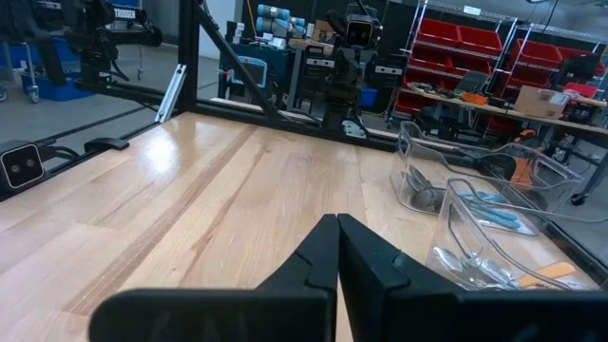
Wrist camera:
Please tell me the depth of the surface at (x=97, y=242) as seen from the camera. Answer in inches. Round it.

12 in

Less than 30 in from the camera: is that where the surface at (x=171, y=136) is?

Yes

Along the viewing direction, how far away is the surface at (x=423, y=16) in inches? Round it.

148 in

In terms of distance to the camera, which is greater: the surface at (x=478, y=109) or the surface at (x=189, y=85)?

The surface at (x=478, y=109)

